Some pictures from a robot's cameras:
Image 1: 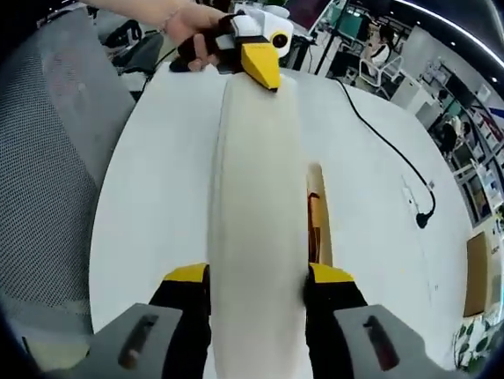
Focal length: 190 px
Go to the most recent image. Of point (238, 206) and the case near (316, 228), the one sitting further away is the case near (316, 228).
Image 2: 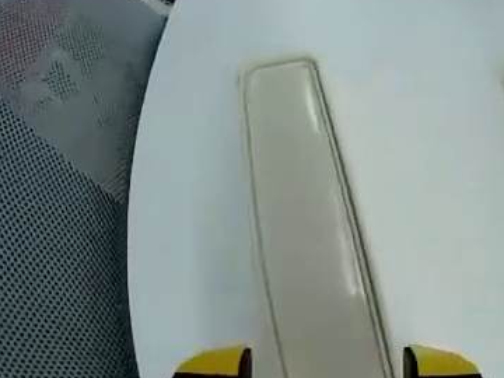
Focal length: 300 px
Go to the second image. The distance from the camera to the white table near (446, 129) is 15.2 centimeters.
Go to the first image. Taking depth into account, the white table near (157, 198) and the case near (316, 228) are 21.3 centimeters apart.
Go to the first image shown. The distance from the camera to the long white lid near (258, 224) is 9.5 centimeters.
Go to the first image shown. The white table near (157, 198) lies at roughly 22.5 centimeters from the camera.
